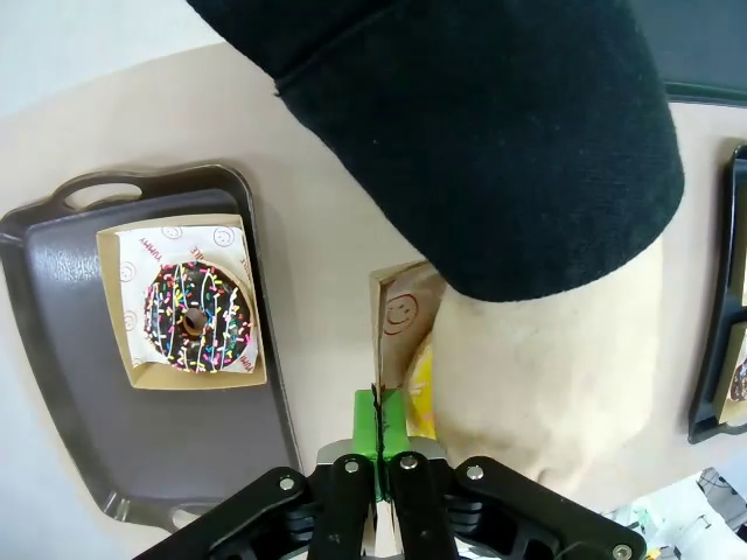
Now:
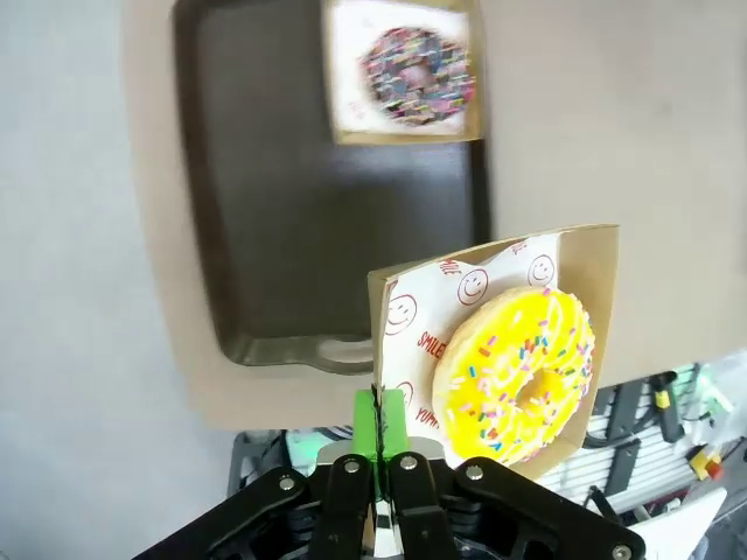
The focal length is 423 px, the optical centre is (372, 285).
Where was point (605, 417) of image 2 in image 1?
hidden
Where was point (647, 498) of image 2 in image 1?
out of view
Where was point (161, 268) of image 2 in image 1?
[49, 440]
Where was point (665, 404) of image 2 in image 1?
hidden
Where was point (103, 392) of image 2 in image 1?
hidden
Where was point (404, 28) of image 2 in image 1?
[168, 267]
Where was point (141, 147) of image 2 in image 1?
[11, 348]
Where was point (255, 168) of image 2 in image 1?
[89, 381]
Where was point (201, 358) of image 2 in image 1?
[94, 505]
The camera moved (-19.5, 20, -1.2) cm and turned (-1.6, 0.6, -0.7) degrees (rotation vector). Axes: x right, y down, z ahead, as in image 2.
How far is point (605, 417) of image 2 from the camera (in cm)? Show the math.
In image 1: hidden, so can't triangulate
Depth ~ 69.1 cm
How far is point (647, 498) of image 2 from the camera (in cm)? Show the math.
In image 1: out of view, so can't triangulate
Depth ~ 79.0 cm
